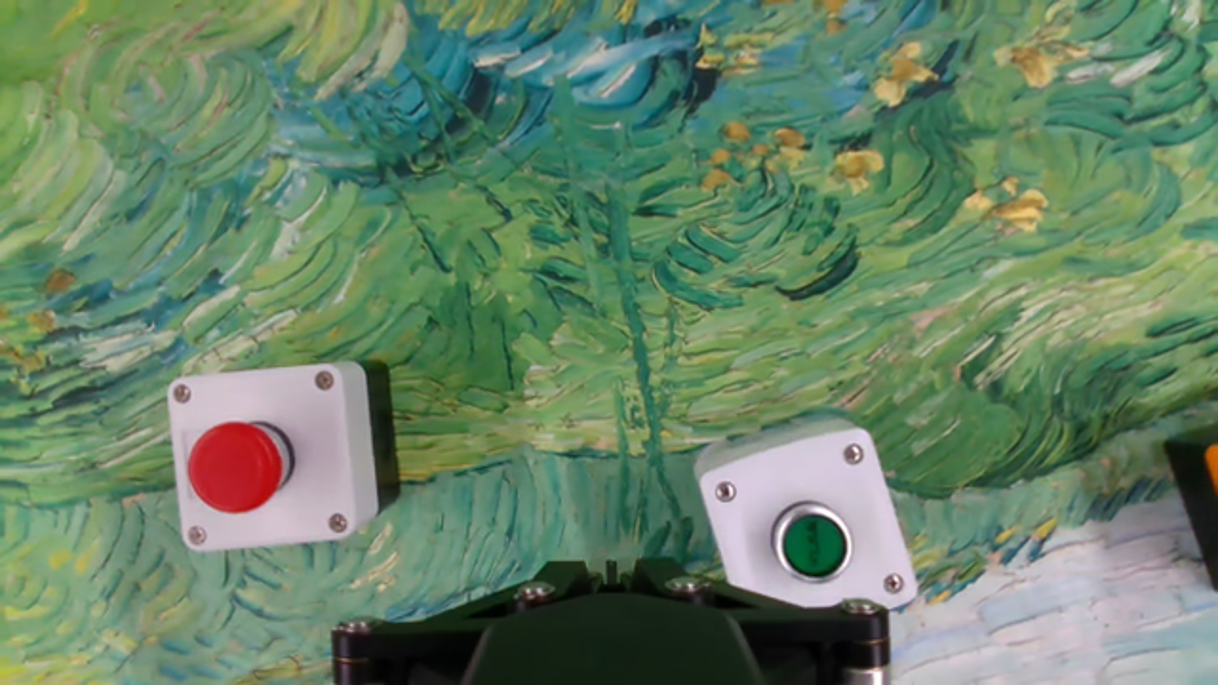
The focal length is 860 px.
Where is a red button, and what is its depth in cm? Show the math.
Position in the image: (238, 467)
Endpoints: (189, 468), (288, 468)
Apparent size = 288 − 189 = 99 px
True size ≈ 3.6 cm
Distance = focal length × true size / apparent size = 860 × 3.6 / 99 = 31.3 cm
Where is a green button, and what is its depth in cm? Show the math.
Position in the image: (813, 541)
Endpoints: (814, 514), (814, 577)
Apparent size = 577 − 514 = 63 px
True size ≈ 2.4 cm
Distance = focal length × true size / apparent size = 860 × 2.4 / 63 = 32.8 cm
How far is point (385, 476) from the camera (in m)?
0.400
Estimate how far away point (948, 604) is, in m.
0.413
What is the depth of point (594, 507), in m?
0.418
